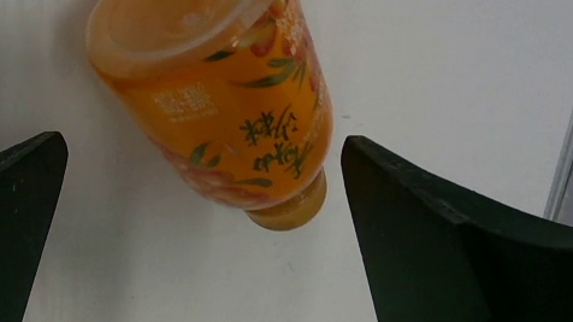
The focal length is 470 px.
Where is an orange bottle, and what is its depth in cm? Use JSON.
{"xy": [199, 41], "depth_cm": 11.7}
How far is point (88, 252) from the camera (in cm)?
18.9
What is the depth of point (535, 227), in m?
0.076
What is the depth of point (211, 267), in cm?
22.3
